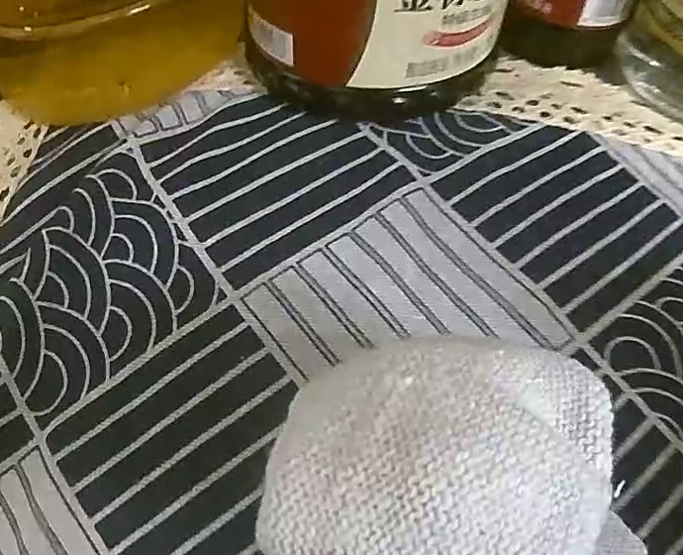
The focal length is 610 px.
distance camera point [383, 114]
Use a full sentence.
In this image, the depth of point [383, 114] is roughly 0.217 m.
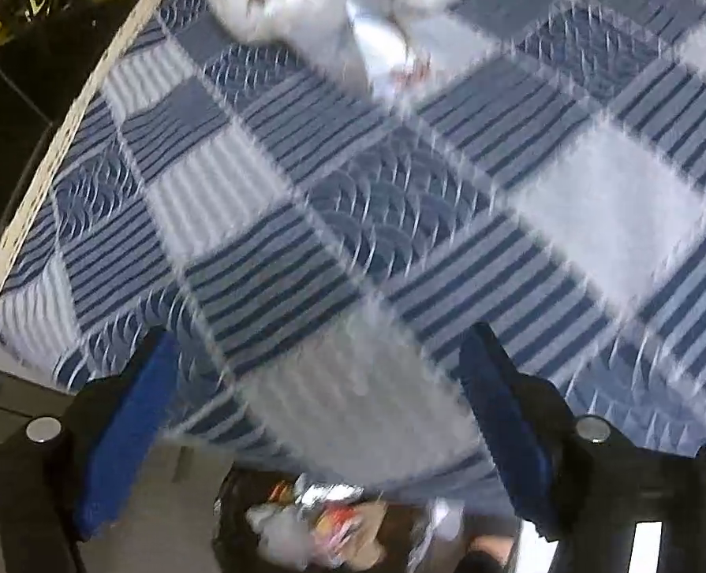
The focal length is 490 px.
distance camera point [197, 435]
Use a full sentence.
In this image, the depth of point [197, 435] is roughly 0.218 m.
